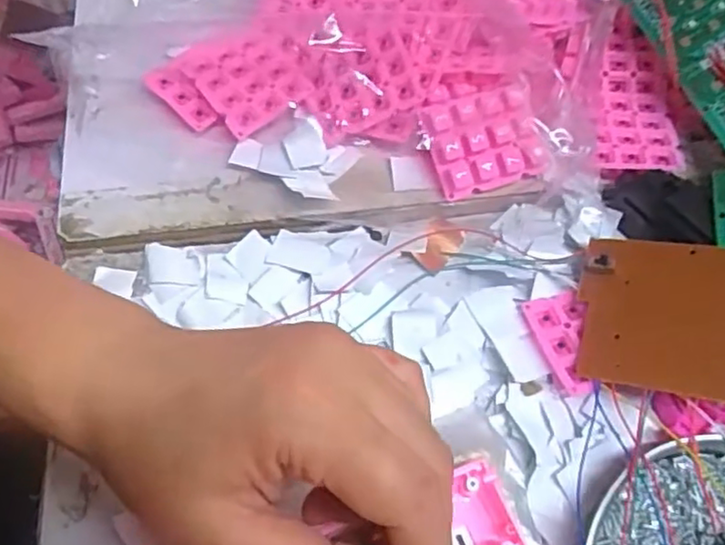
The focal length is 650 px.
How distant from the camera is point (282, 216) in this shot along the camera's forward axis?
32.5cm

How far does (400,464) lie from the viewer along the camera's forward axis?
181 mm

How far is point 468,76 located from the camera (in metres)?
0.35

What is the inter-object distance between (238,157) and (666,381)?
0.23 meters

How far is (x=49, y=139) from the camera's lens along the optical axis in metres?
0.90

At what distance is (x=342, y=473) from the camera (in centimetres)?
17.5

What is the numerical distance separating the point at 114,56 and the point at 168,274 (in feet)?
0.45

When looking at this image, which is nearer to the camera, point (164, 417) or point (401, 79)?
point (164, 417)

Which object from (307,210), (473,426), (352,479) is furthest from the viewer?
(307,210)

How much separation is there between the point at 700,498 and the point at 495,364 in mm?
99

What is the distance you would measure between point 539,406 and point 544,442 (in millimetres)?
19

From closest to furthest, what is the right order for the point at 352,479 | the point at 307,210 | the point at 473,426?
the point at 352,479 → the point at 473,426 → the point at 307,210

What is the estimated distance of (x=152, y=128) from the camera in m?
0.35

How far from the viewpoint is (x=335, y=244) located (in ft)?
1.10

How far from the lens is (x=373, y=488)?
0.18m

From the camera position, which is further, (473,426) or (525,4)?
(525,4)

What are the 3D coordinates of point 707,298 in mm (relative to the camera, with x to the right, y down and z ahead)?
(152, 11, 290)

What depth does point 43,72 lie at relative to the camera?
1051 millimetres

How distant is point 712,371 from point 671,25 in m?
0.19

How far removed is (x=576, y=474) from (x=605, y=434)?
2.2 cm

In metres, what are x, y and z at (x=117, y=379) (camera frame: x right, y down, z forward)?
(-0.076, 0.033, 0.204)

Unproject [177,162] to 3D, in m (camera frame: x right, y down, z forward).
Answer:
(-0.096, -0.057, 0.335)

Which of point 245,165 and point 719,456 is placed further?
point 245,165
